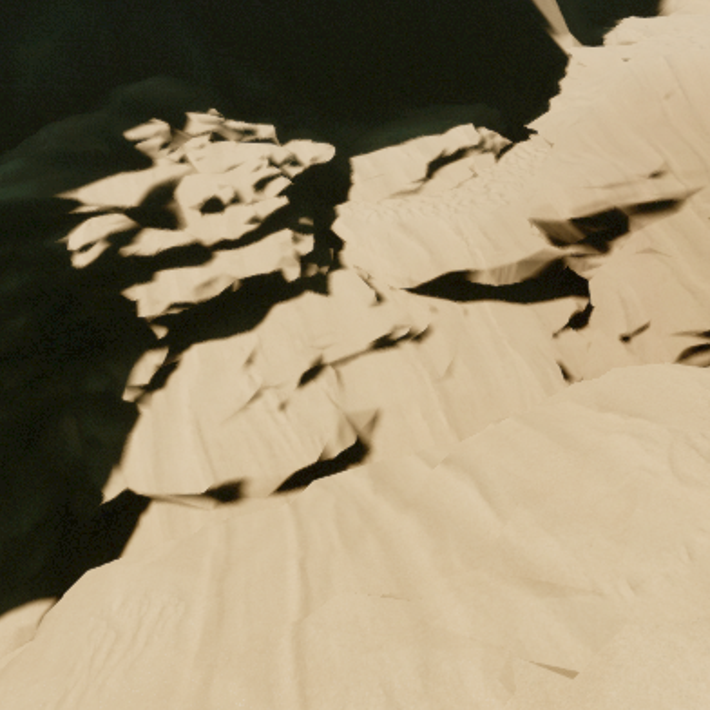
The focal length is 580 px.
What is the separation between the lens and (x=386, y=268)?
13.5 metres

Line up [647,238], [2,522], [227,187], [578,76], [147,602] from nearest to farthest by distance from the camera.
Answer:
[147,602] < [2,522] < [647,238] < [227,187] < [578,76]

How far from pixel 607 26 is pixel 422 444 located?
1799 cm

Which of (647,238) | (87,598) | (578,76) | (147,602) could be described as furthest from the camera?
(578,76)

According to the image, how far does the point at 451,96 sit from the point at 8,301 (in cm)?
1384

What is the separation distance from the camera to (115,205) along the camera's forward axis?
41.9ft

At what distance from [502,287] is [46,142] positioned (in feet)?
37.2

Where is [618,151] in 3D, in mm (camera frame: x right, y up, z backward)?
(6455, 4992, -13235)

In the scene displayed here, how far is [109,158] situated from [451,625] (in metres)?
13.0

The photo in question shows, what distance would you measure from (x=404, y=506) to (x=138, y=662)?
3.32 m

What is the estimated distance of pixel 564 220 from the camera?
488 inches

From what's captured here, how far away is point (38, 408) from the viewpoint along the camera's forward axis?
40.8 ft

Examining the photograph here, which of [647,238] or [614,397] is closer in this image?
[614,397]

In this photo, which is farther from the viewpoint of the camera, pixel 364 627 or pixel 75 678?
pixel 75 678

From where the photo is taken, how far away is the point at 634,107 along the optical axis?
44.9ft

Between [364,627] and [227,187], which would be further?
[227,187]

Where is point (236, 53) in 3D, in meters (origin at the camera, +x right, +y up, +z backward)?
(-3.59, 9.26, -17.07)

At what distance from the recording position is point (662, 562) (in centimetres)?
475

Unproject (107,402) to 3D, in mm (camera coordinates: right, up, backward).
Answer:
(-4902, -876, -12219)

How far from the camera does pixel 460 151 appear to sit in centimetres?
1609

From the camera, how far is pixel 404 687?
461 centimetres

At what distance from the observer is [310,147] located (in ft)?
51.8

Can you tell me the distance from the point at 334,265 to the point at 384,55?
8.69 meters
